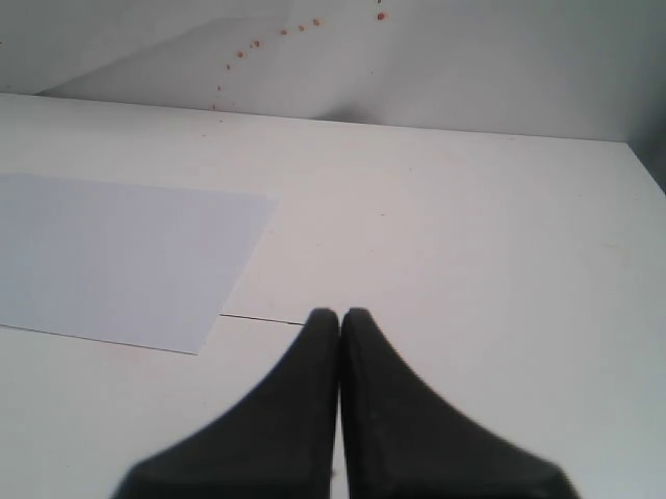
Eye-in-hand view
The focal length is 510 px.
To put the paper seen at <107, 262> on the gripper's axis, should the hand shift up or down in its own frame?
Go down.
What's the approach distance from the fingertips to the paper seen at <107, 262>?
0.290 meters in the pointing direction.
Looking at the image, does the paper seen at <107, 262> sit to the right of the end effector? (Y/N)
N
